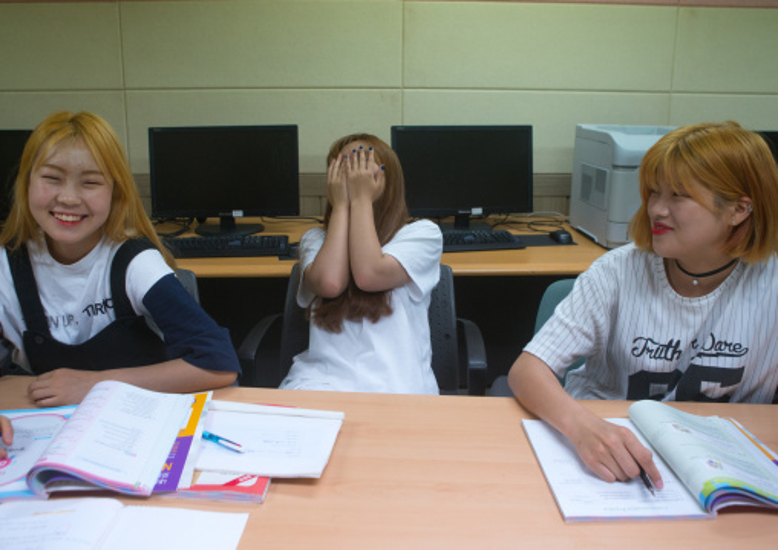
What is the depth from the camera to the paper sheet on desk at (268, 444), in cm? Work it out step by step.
Edges: (204, 428), (336, 440)
True size parallel to the image plane ≈ 22.4 cm
Apparent size = sqrt((336 - 204)^2 + (440 - 428)^2) = 133 px
Focal length ≈ 620 px
Depth = focal length * true size / apparent size = 620 * 22.4 / 133 = 104.4 cm
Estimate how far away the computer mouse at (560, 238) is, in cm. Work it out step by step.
Edges: (549, 237), (572, 237)
True size parallel to the image plane ≈ 9.1 cm
Apparent size = 572 - 549 = 23 px
Depth = focal length * true size / apparent size = 620 * 9.1 / 23 = 245.3 cm
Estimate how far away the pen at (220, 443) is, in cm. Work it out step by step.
Edges: (202, 433), (243, 450)
True size parallel to the image plane ≈ 7.5 cm
Apparent size = sqrt((243 - 202)^2 + (450 - 433)^2) = 44 px
Depth = focal length * true size / apparent size = 620 * 7.5 / 44 = 105.7 cm
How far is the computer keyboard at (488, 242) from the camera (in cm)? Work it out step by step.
Edges: (443, 242), (522, 243)
True size parallel to the image plane ≈ 30.7 cm
Apparent size = sqrt((522 - 443)^2 + (243 - 242)^2) = 79 px
Depth = focal length * true size / apparent size = 620 * 30.7 / 79 = 240.9 cm
